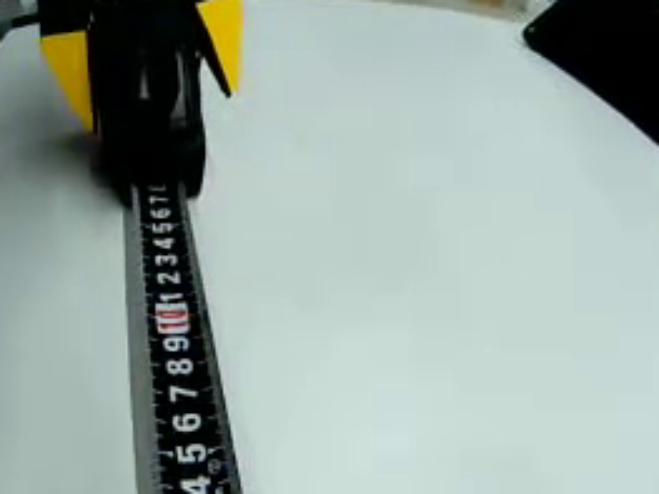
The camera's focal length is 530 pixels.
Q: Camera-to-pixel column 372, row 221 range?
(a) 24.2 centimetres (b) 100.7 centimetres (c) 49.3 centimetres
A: a
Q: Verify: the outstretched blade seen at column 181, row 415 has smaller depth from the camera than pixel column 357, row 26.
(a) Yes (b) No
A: a
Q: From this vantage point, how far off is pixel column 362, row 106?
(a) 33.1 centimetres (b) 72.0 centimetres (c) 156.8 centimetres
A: a
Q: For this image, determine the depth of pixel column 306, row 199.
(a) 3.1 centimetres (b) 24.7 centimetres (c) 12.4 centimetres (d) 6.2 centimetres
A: b
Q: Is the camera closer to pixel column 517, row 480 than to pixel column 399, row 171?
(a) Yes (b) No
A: a
